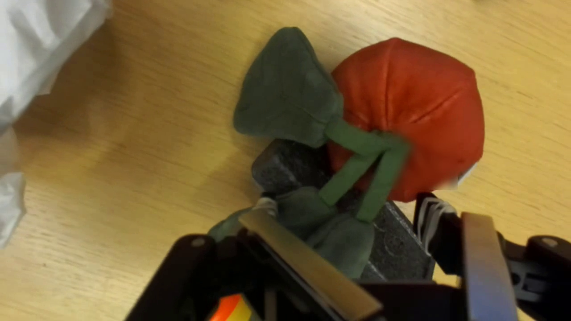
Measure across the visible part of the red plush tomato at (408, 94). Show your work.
Physical size ~ 6.7 cm
Edge pixels: (381, 42), (452, 178)
Apparent size = sqrt((452 - 381)**2 + (178 - 42)**2) = 153 px
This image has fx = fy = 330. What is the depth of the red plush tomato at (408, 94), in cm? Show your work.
Depth = focal length * physical size / apparent size = 330 * 6.7 / 153 = 14.5 cm
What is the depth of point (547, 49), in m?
0.21
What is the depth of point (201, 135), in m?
0.21
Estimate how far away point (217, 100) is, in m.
0.20
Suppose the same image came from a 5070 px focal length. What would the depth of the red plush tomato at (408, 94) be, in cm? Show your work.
Depth = focal length * physical size / apparent size = 5070 * 6.7 / 153 = 222.0 cm
